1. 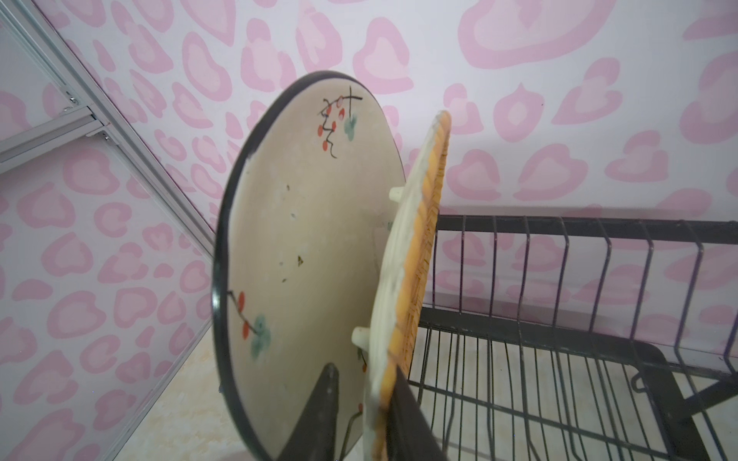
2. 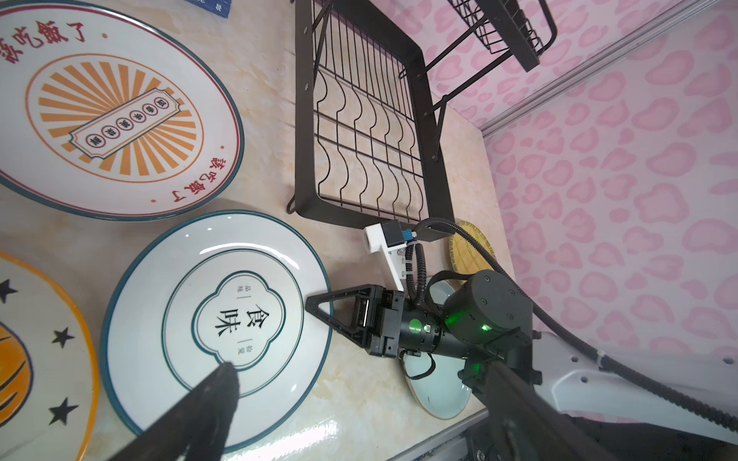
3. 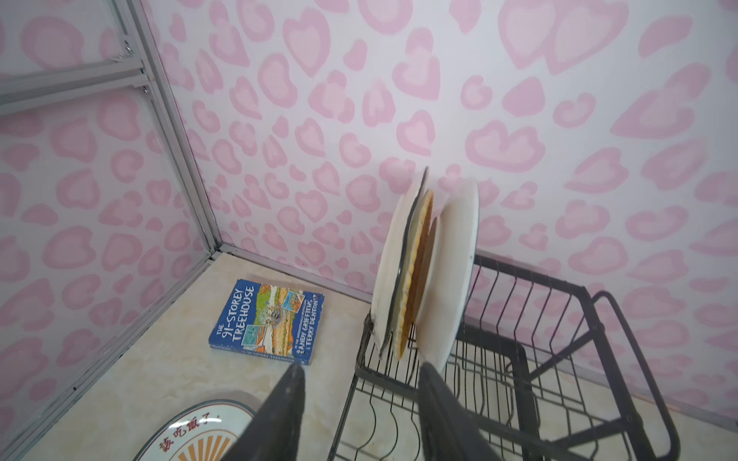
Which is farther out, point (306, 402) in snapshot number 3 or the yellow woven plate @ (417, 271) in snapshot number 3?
Point (306, 402) in snapshot number 3.
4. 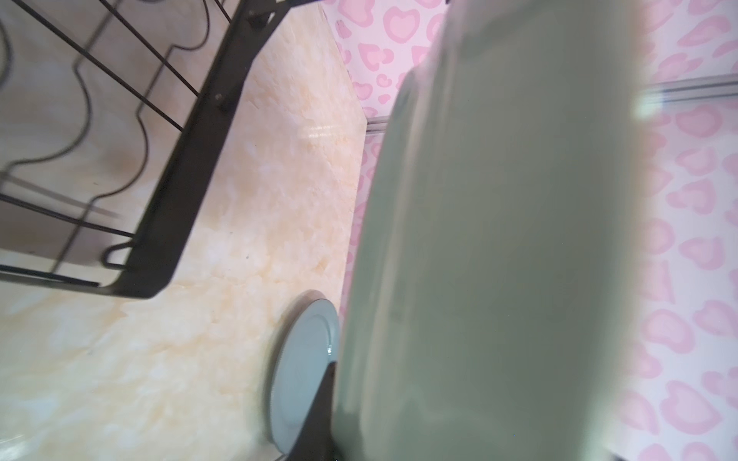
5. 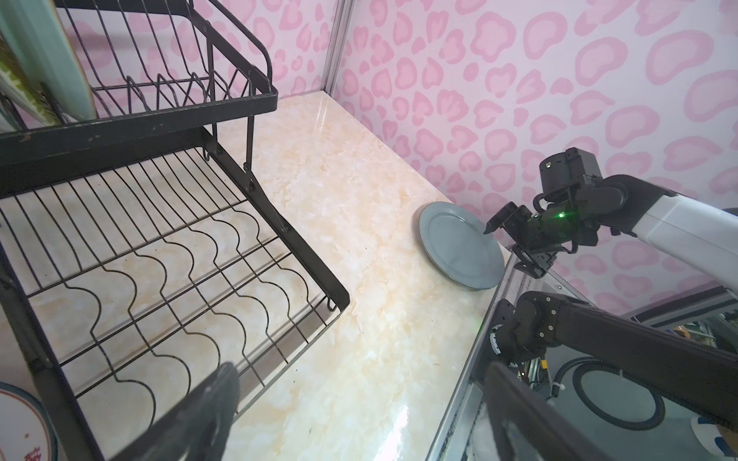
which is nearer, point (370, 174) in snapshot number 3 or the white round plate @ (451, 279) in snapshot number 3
The white round plate @ (451, 279) in snapshot number 3.
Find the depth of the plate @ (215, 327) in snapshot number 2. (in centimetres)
25.0 centimeters.
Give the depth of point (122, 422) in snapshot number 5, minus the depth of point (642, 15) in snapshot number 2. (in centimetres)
-32.6 centimeters.
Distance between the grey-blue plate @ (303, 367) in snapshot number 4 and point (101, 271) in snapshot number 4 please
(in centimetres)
33.9 centimeters.
